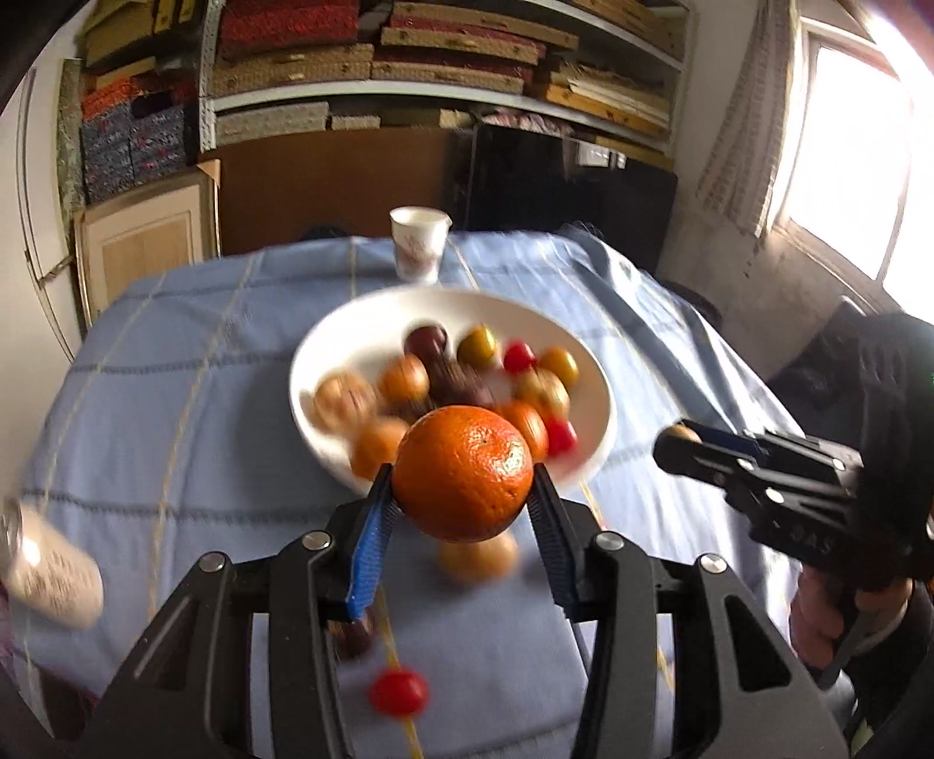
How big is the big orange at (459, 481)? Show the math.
Physical span ≈ 4.1 cm
Edges: (440, 540), (484, 409)
Span in the image = √((484 - 440)² + (540 - 409)²) = 138 px
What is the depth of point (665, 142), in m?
1.176
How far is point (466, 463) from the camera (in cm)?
9.4
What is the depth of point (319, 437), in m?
0.218
